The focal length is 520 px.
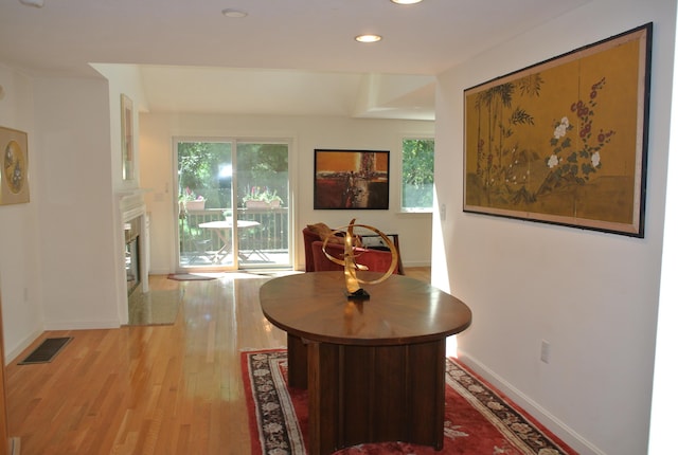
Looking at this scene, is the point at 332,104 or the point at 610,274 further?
the point at 332,104

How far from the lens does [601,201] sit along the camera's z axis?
7.48 ft

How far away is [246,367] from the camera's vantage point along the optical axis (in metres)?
3.64

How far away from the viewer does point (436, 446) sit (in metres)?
2.50

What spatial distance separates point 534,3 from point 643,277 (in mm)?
1331

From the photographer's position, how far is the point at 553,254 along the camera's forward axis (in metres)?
2.65

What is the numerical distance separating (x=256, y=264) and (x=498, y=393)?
4.94 metres

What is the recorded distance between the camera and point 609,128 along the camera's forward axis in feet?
7.28

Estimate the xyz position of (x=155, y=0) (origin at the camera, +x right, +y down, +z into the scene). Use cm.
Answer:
(-85, -105, 238)

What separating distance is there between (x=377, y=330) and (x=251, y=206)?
5.58 m

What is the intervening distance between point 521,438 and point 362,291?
110cm

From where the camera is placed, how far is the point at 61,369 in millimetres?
3592

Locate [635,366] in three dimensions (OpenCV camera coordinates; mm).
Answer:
(1229, 578, 2141)

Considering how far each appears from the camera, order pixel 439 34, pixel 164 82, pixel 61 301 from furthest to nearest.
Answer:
1. pixel 164 82
2. pixel 61 301
3. pixel 439 34

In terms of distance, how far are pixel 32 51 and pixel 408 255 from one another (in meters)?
5.65

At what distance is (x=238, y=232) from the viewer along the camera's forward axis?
7.47m

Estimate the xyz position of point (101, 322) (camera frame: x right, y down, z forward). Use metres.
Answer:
(-2.13, 0.85, 4.62)

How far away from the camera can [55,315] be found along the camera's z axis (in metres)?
4.56

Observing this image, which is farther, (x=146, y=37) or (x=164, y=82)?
(x=164, y=82)

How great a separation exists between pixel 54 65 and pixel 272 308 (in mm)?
2820

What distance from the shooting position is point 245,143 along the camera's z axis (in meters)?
7.37

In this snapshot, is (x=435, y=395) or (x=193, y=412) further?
(x=193, y=412)

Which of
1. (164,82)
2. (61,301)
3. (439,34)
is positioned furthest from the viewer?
(164,82)
